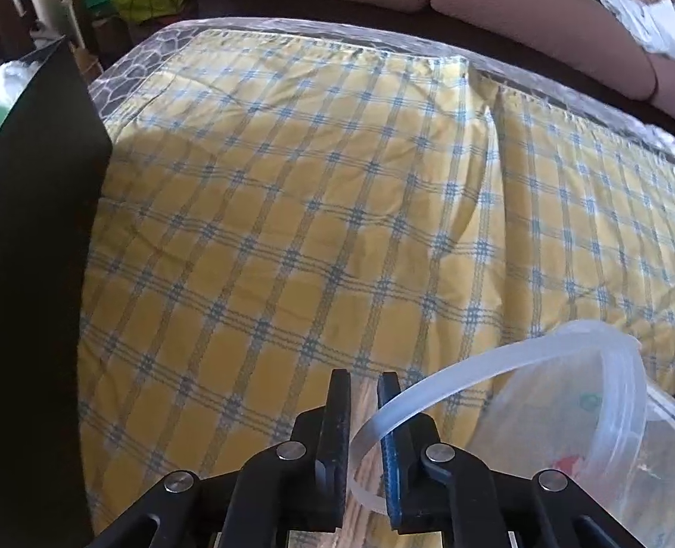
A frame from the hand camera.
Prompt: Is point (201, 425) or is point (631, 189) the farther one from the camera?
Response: point (631, 189)

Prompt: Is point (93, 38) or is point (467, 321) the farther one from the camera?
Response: point (93, 38)

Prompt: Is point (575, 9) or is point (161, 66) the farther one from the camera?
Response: point (575, 9)

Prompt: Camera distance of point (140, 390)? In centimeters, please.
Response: 18.2

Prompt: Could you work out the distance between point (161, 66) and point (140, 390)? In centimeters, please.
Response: 35.5

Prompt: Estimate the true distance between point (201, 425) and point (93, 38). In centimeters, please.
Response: 139.1

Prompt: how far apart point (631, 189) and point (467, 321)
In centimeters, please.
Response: 26.4

